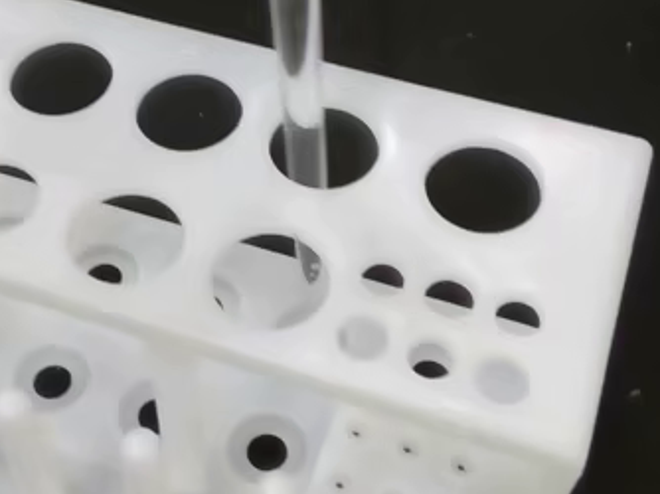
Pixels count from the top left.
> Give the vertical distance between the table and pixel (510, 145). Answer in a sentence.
Measured up from the table, pixel (510, 145) is at 3.5 inches.
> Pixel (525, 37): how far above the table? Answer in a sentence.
Pixel (525, 37) is 0.0 inches above the table.
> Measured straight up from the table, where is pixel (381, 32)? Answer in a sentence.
Relative to the table, the height of pixel (381, 32) is 0.0 inches.
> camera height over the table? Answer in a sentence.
The lens's height over the table is 11.0 inches.
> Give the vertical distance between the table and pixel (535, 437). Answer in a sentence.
Pixel (535, 437) is 3.5 inches above the table.
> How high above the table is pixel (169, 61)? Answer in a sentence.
Pixel (169, 61) is 3.5 inches above the table.
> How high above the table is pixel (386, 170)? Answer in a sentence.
Pixel (386, 170) is 3.5 inches above the table.
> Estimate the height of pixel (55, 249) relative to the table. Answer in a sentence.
Relative to the table, the height of pixel (55, 249) is 3.5 inches.
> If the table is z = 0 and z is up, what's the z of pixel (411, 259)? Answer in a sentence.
Relative to the table, the height of pixel (411, 259) is 3.5 inches.
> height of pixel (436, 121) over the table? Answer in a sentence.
Pixel (436, 121) is 3.5 inches above the table.
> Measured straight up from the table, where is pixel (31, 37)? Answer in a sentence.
Pixel (31, 37) is 3.5 inches above the table.
